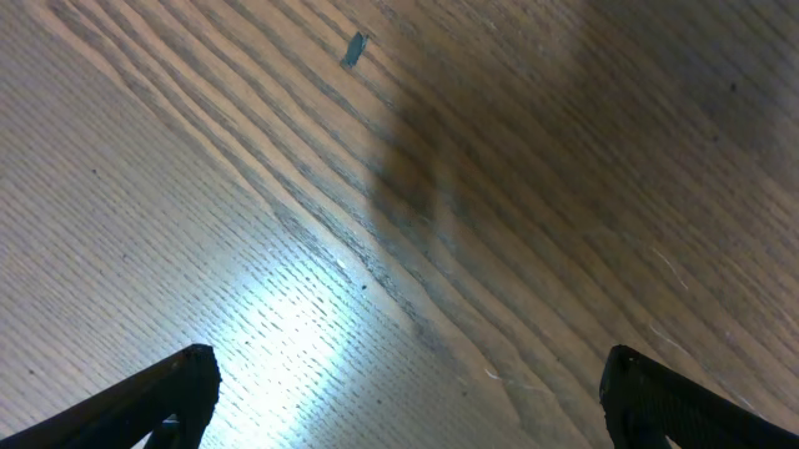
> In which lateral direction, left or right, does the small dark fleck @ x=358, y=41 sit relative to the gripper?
The answer is left.
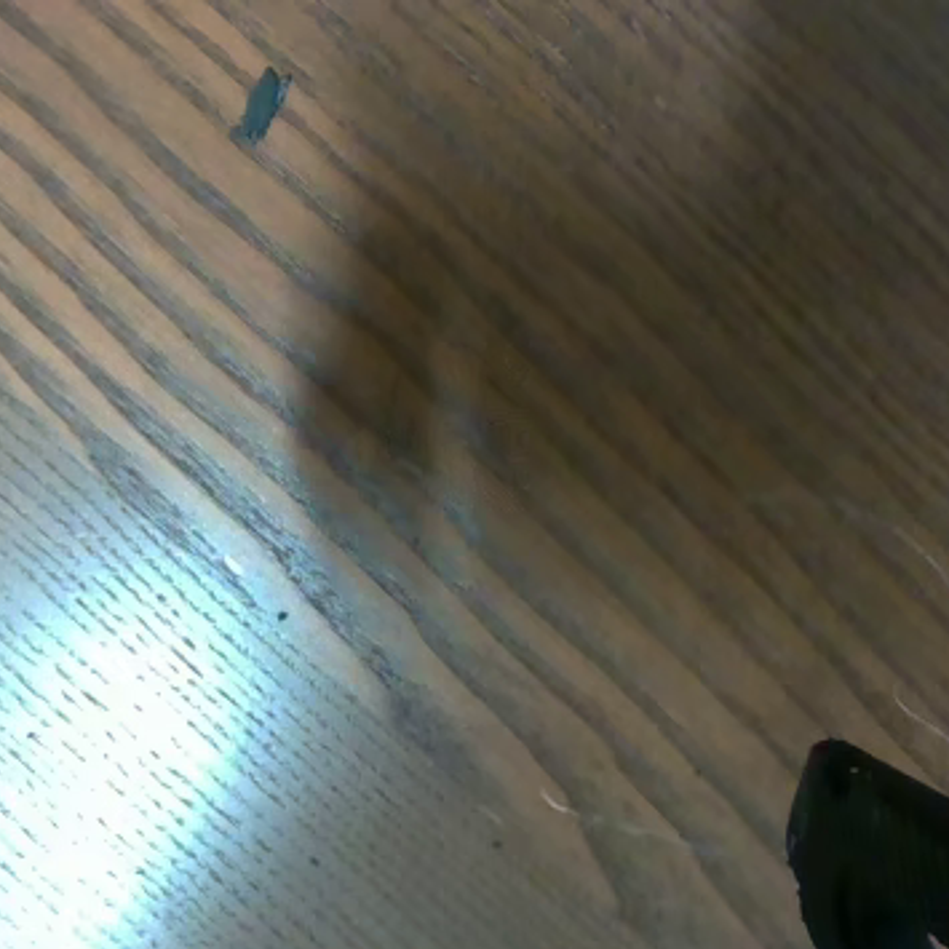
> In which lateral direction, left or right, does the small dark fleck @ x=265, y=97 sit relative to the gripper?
The answer is left.
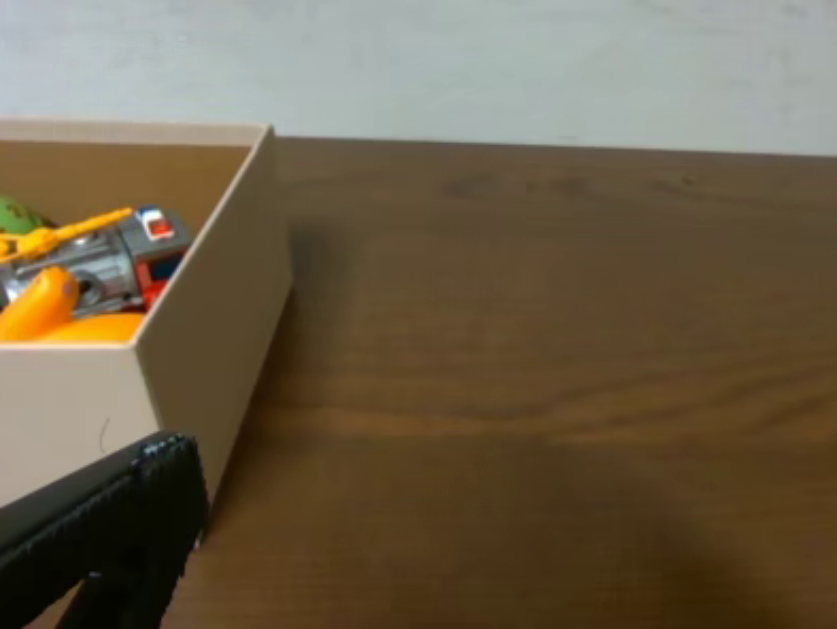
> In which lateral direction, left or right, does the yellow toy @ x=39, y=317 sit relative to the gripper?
The answer is left.
